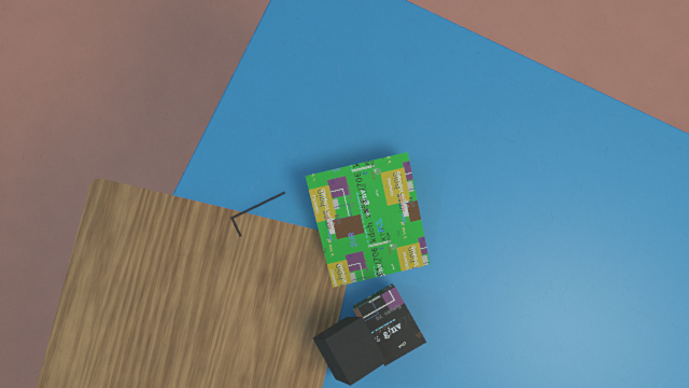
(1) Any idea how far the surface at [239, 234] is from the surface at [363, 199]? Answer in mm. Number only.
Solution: 159
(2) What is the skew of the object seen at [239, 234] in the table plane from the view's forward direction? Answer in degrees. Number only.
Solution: 65
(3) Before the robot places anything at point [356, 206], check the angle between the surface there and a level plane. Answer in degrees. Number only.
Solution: 19
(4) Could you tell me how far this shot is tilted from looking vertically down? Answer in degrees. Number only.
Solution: 4
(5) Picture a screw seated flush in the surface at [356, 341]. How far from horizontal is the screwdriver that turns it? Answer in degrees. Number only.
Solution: 74
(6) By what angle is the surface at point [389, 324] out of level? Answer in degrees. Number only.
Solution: 0
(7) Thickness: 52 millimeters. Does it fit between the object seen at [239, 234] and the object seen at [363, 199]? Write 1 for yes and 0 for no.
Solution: 0
